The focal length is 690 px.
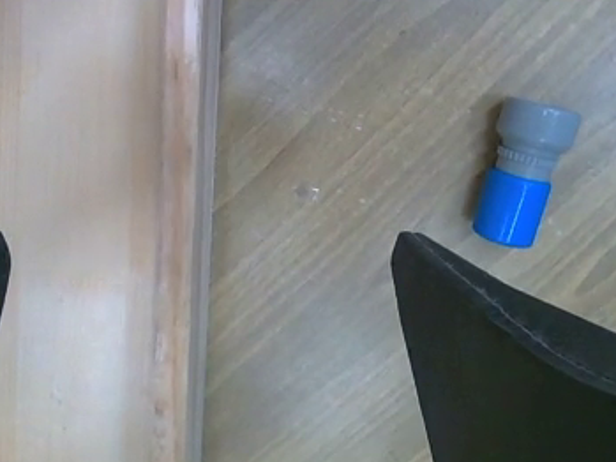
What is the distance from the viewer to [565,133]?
30.5 centimetres

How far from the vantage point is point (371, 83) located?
0.332m

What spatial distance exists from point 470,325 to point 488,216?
0.220 meters

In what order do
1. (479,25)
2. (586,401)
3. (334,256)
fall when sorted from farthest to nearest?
(334,256)
(479,25)
(586,401)

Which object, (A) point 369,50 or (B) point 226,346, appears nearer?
(A) point 369,50

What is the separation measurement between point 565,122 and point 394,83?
77 millimetres

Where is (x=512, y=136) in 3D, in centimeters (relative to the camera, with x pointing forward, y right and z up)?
(31.1, 8.8, 4.2)

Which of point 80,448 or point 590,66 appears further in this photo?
point 80,448

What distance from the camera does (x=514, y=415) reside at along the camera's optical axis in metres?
0.095

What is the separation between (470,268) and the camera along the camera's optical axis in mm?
127

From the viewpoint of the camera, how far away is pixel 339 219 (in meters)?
0.346

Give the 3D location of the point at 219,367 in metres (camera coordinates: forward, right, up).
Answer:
(0.365, -0.047, -0.071)

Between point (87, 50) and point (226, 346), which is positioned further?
point (226, 346)

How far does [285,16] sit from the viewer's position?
326 millimetres

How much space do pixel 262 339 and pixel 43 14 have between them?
198mm

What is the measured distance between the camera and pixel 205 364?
364 mm

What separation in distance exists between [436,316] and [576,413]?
48 millimetres

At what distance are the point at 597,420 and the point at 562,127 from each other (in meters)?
0.250

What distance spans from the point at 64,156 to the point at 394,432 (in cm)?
21.9

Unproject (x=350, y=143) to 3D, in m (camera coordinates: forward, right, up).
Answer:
(0.338, 0.020, 0.043)

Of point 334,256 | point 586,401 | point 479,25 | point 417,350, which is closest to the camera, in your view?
point 586,401

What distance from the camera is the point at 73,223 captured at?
34.5 centimetres

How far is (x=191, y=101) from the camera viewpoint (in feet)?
0.934
